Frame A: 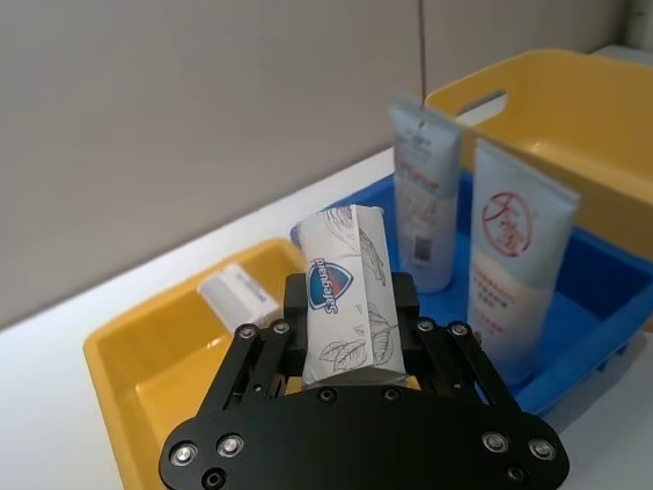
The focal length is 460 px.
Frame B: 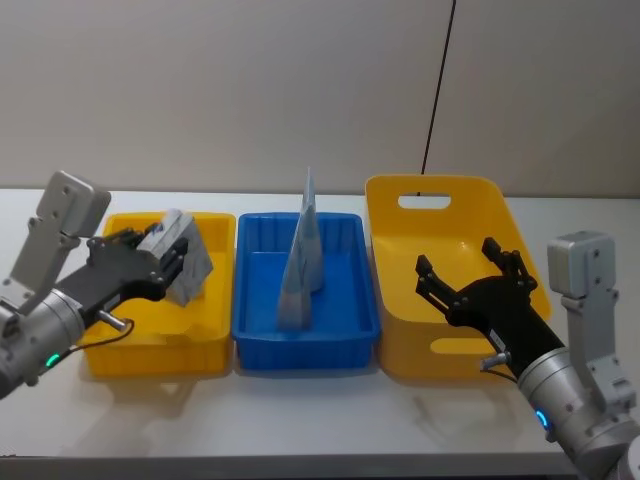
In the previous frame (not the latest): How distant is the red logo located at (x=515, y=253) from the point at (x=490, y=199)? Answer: 1.4 inches.
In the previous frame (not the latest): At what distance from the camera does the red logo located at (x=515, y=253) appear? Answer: 10.2 inches.
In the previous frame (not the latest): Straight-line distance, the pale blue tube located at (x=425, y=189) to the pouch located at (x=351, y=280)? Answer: 8.1 inches.
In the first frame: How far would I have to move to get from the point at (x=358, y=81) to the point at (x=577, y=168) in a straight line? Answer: 11.2 inches.
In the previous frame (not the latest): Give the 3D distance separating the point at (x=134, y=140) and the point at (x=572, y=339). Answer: 16.4 inches.
